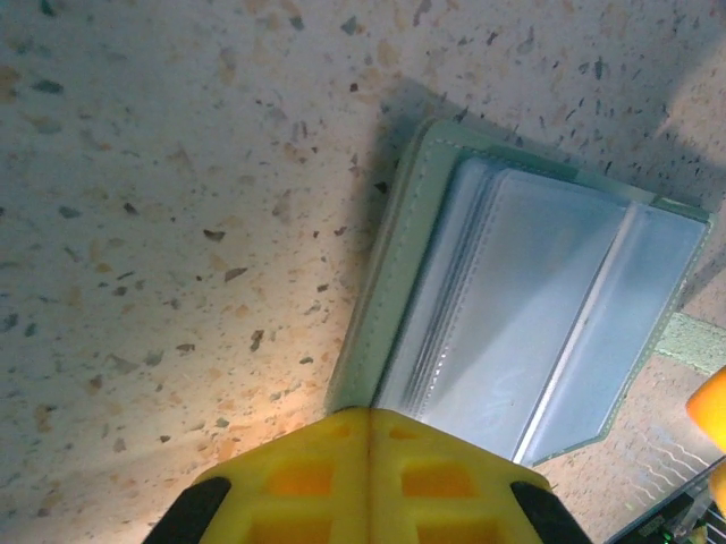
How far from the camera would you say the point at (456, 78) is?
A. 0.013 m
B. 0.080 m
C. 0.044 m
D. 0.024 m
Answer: B
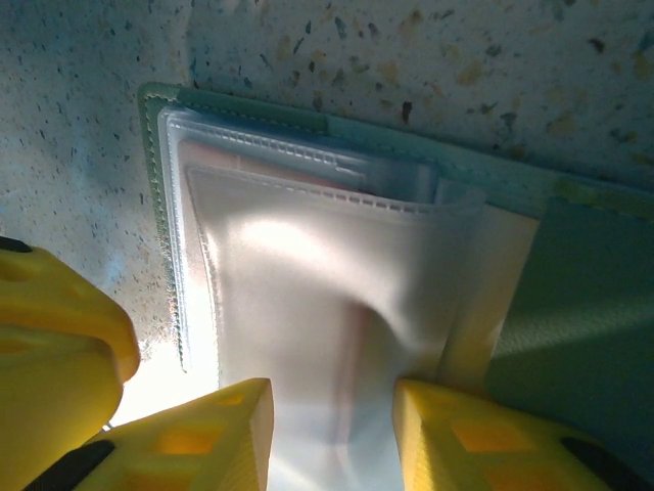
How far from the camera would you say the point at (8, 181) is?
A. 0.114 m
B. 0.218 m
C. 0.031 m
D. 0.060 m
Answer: B
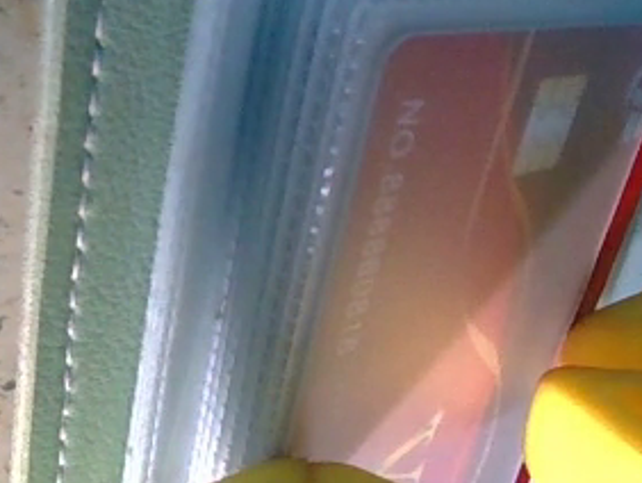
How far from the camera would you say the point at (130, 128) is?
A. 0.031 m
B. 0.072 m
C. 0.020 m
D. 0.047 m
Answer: B
